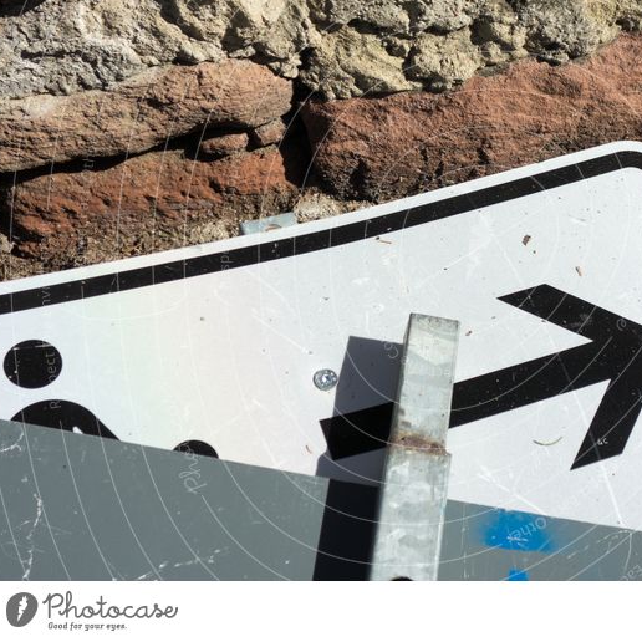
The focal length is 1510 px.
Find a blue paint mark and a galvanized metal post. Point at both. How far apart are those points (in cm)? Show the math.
Blue paint mark: at (518, 531), depth: about 105.8 cm
Galvanized metal post: at (417, 455), depth: about 102.2 cm
Offset in the image plane: about 9.0 cm
Depth offset = 105.8 - 102.2 = 3.6 cm
Straight-line distance = sqrt(offset in the image plane^2 + depth offset^2) = sqrt(9.0^2 + 3.6^2) = 9.7 cm
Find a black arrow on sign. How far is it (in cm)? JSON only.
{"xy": [541, 380], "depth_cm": 109.3}
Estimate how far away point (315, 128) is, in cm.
120.0
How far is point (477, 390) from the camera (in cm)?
108.6
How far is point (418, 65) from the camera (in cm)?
118.5
